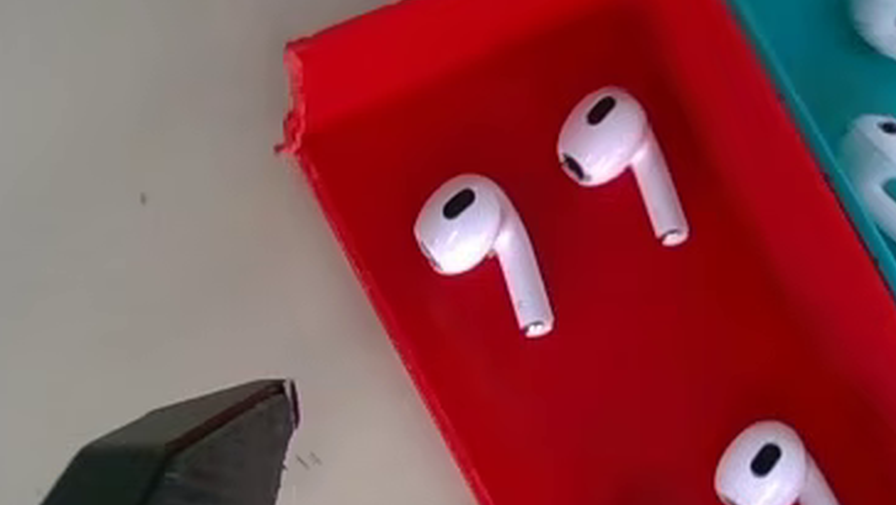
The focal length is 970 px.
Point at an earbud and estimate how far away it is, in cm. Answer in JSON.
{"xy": [606, 134], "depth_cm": 21.4}
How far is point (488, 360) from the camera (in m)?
0.214
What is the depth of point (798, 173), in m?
0.212
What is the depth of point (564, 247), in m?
0.223
